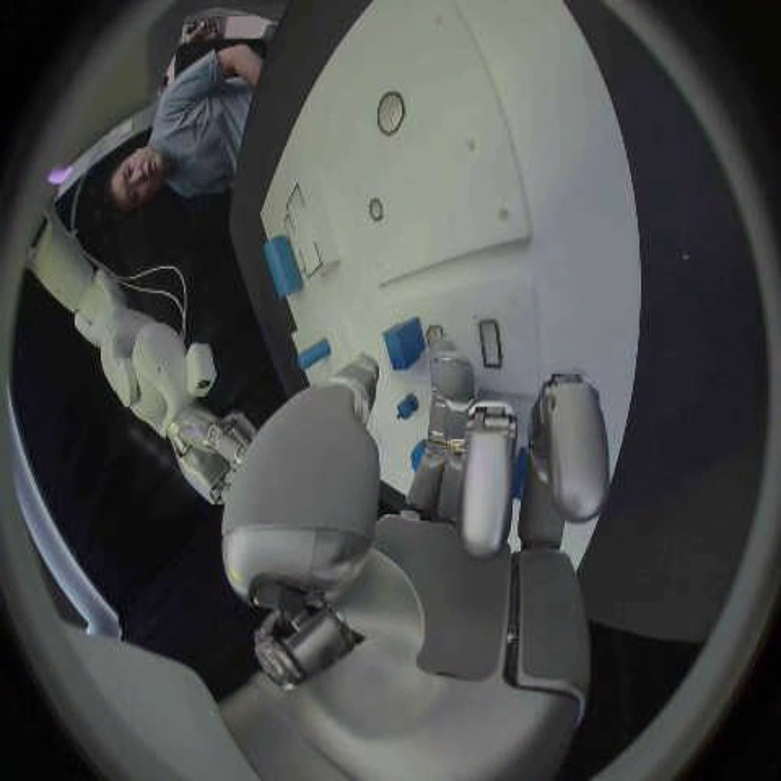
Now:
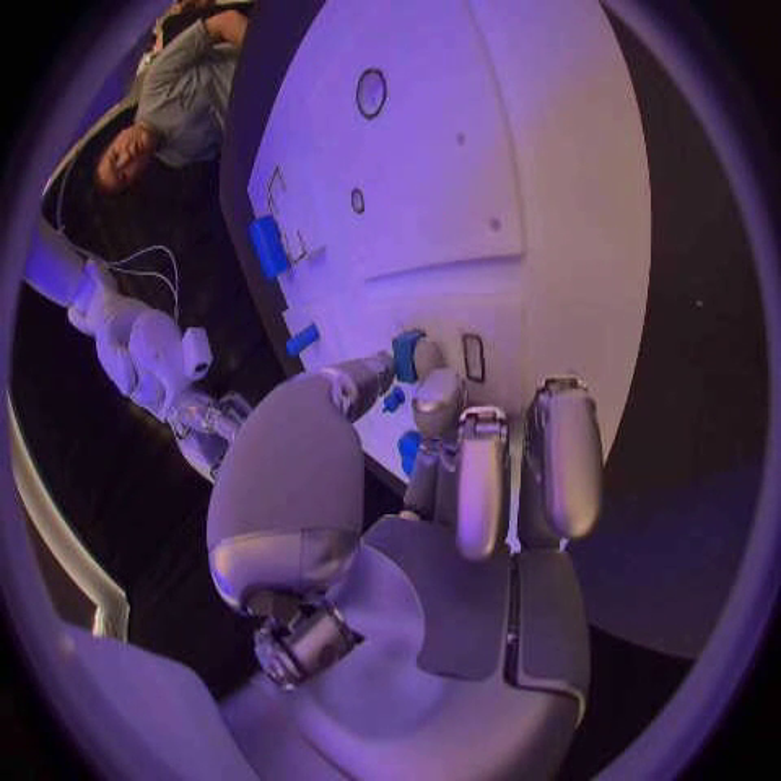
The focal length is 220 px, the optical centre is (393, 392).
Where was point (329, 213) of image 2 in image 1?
[346, 226]
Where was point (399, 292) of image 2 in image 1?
[414, 292]
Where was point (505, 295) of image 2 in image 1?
[515, 279]
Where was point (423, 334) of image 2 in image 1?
[438, 328]
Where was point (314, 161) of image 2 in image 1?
[333, 178]
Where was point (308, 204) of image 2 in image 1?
[325, 218]
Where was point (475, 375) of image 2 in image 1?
[492, 361]
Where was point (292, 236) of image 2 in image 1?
[307, 250]
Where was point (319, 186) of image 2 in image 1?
[337, 200]
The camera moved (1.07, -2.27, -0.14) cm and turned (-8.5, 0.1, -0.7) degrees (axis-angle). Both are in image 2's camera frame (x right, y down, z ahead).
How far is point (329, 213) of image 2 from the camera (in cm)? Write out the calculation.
Match in image 1: (346, 226)
Lens distortion: too large to triangulate
Depth by eye ≈ 13.8 cm
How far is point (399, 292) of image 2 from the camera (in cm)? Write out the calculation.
Match in image 1: (414, 292)
Lens distortion: too large to triangulate
Depth by eye ≈ 13.2 cm
